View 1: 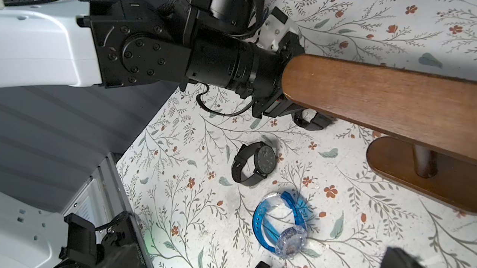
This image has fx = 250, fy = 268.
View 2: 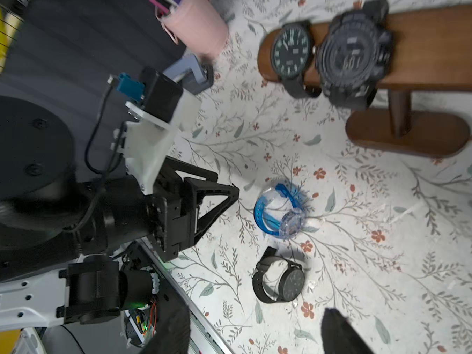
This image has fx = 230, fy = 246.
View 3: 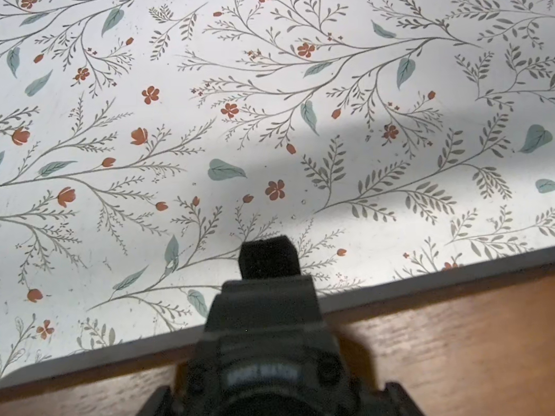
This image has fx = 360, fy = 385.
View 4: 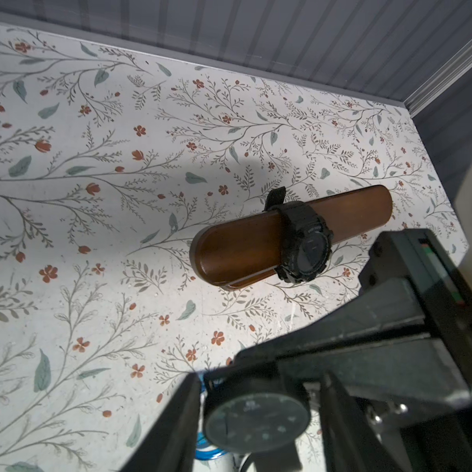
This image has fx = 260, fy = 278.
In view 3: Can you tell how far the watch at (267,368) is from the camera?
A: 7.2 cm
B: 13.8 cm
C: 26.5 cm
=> A
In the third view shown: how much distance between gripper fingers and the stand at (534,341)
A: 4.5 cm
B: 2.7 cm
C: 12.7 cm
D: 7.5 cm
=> D
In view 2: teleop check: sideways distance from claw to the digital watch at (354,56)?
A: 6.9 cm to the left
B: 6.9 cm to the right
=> B
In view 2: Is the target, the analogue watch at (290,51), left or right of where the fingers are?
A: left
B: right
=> B
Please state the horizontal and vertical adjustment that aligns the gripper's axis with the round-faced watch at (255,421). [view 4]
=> 0.0 cm to the right; 0.6 cm down
